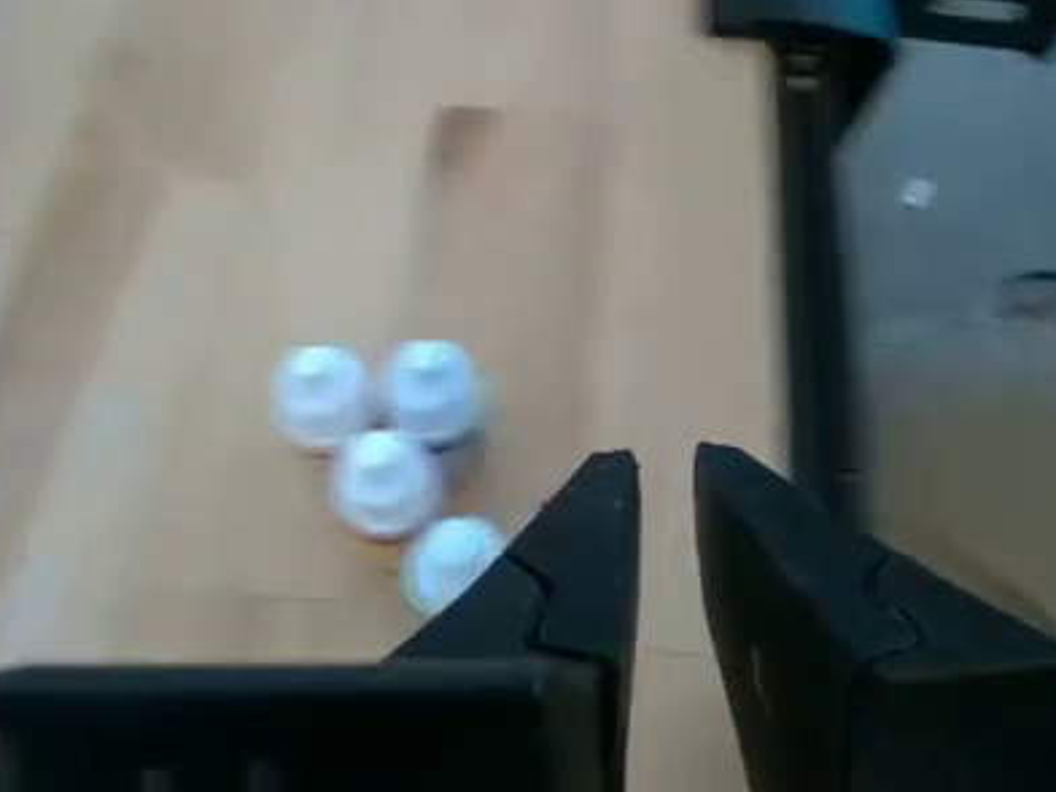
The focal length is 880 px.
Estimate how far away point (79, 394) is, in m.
0.19
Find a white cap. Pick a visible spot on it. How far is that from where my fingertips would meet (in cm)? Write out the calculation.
Where the fingertips would meet: pixel (659, 469), depth: about 11.0 cm
White cap: pixel (453, 550), depth: about 13.8 cm
Forward = object depth - fingertip depth = 13.8 - 11.0 = 2.8 cm
Right of the fingertips: about -3.0 cm
Down from the fingertips: about 1.8 cm
Distance = sqrt(forward^2 + right^2 + down^2) = sqrt(2.8^2 + (-3.0)^2 + 1.8^2) = 4.5 cm
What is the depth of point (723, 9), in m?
0.25
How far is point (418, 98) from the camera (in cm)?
23.4
